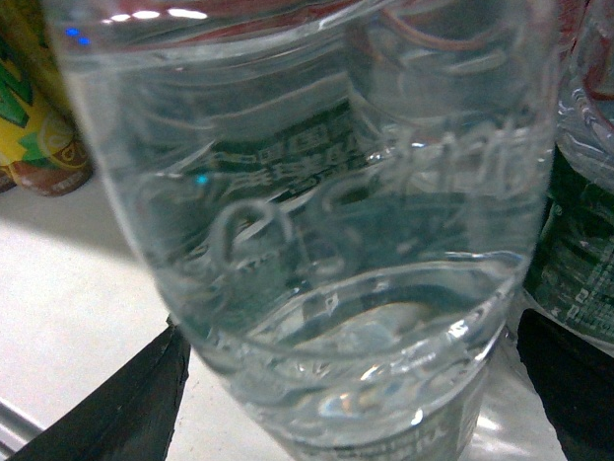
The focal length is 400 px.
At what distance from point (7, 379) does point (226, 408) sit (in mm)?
143

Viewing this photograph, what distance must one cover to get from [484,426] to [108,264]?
253mm

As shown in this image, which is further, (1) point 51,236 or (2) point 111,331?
(1) point 51,236

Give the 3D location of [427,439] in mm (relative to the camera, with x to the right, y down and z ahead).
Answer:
(27, 48, 88)

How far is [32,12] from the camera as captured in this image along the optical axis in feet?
1.021

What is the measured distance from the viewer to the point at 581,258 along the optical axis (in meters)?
0.100

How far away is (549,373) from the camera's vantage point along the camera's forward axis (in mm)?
85

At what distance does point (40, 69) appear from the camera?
319 millimetres

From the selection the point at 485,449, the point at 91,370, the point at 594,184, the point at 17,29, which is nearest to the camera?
the point at 594,184

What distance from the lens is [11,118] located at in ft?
0.994

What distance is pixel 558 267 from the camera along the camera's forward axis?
0.106 metres

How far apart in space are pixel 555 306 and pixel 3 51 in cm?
36.9

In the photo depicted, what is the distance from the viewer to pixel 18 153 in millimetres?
320

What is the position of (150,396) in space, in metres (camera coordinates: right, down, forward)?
(-0.031, 0.033, 0.078)

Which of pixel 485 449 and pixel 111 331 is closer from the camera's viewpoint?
pixel 485 449

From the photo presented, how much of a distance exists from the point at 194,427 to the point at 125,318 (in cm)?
9.2

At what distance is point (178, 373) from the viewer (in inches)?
3.60

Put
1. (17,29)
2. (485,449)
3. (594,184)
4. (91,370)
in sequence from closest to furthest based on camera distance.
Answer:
(594,184)
(485,449)
(91,370)
(17,29)

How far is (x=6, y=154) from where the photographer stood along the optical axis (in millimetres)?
320

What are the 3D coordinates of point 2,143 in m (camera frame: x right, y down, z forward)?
(-0.238, -0.068, 0.312)

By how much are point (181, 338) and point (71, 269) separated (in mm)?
237

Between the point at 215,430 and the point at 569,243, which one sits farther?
the point at 215,430
